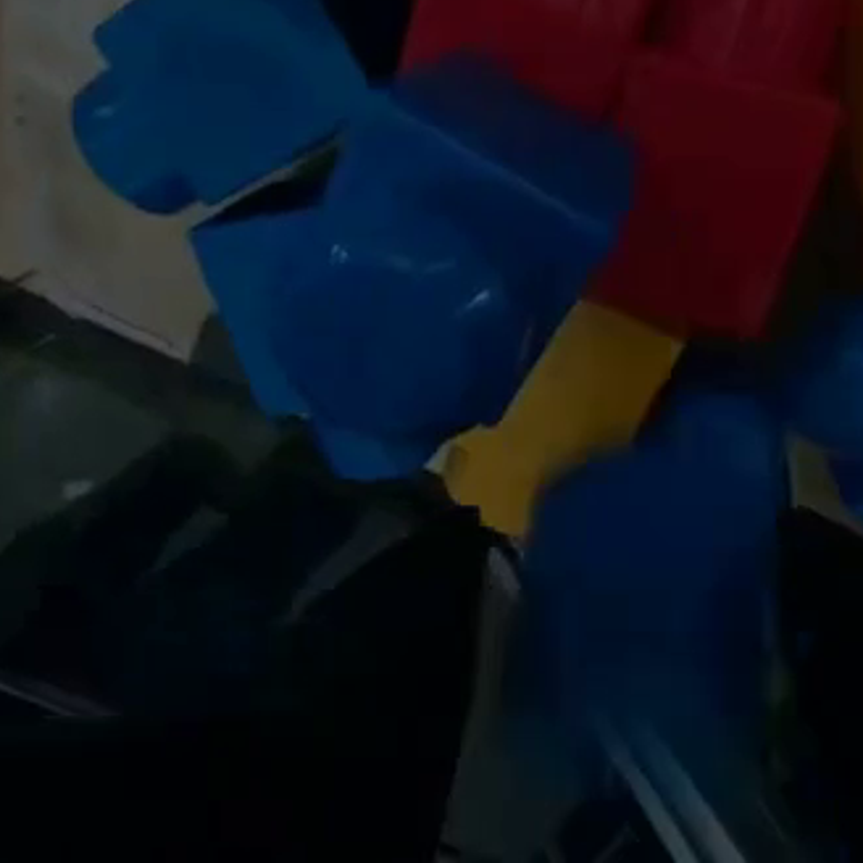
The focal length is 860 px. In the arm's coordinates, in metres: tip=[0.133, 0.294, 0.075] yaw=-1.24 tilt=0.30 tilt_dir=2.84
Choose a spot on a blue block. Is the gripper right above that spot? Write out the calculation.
Blue block: at (232, 85)
Going straight down, the gripper lands at: (661, 362)
Gap right in the picture: about -0.069 m
Gap up in the picture: about 0.042 m
Picture right, in the arm's axes = (cos(yaw), sin(yaw)) = (cos(-1.24), sin(-1.24)) = (0.325, -0.946)
Picture up, in the arm's axes = (-sin(yaw), cos(yaw)) = (0.946, 0.325)
Move = gap right * picture right + gap up * picture up = -0.069 * (0.325, -0.946) + 0.042 * (0.946, 0.325) = (0.017, 0.079) m
New position = tip + move = (0.133, 0.294) + (0.017, 0.079) = (0.150, 0.373) m
Distance to move = sqrt(0.017^2 + 0.079^2) = 0.081 m
Lined up (within 0.02 m)? 0.081 >= 0.02, so no
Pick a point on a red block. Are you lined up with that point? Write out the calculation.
Red block: at (735, 138)
Going straight down, the gripper lands at: (661, 362)
Gap right in the picture: about 0.008 m
Gap up in the picture: about 0.038 m
Picture right, in the arm's axes = (cos(yaw), sin(yaw)) = (cos(-1.24), sin(-1.24)) = (0.325, -0.946)
Picture up, in the arm's axes = (-sin(yaw), cos(yaw)) = (0.946, 0.325)
Move = gap right * picture right + gap up * picture up = 0.008 * (0.325, -0.946) + 0.038 * (0.946, 0.325) = (0.039, 0.005) m
New position = tip + move = (0.133, 0.294) + (0.039, 0.005) = (0.172, 0.299) m
Distance to move = sqrt(0.039^2 + 0.005^2) = 0.039 m
Lined up (within 0.02 m)? 0.039 >= 0.02, so no
